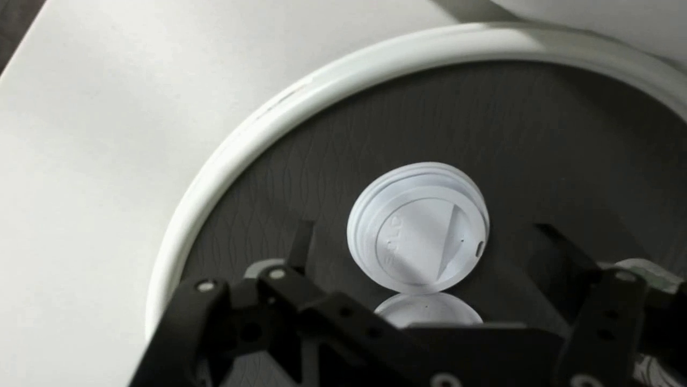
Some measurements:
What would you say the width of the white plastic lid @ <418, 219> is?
8.7 centimeters

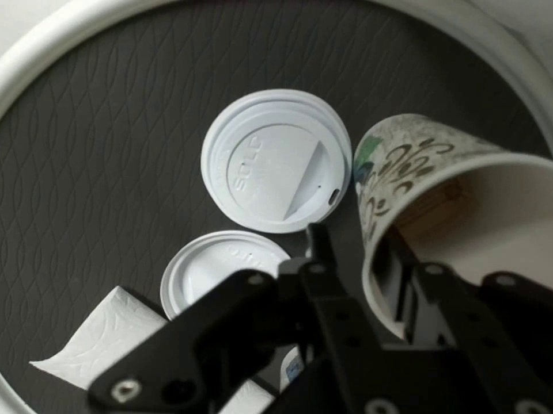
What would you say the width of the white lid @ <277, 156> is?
8.8 centimeters

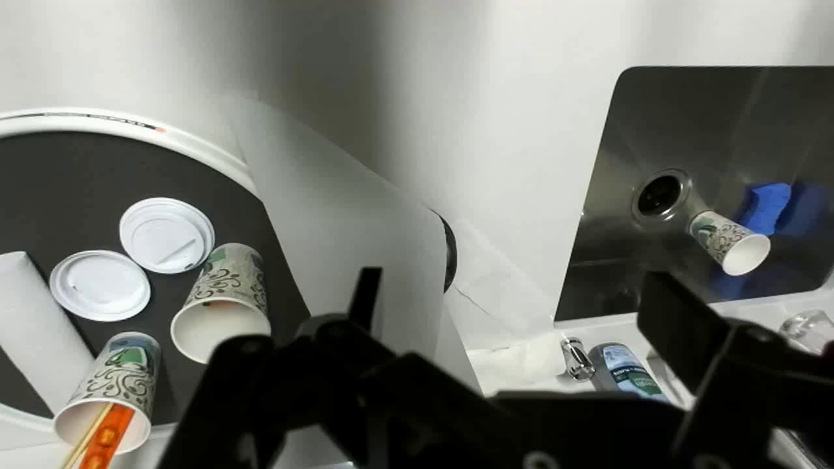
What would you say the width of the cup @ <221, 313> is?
8.5 centimeters

